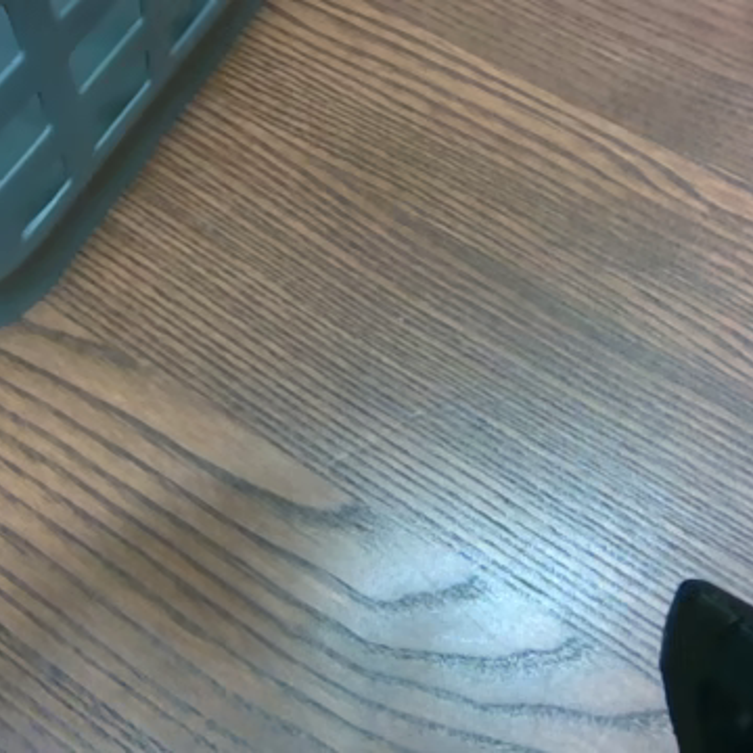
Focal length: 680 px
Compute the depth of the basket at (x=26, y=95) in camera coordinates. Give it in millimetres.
132
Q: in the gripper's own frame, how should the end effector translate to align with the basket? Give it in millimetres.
left 52, up 64
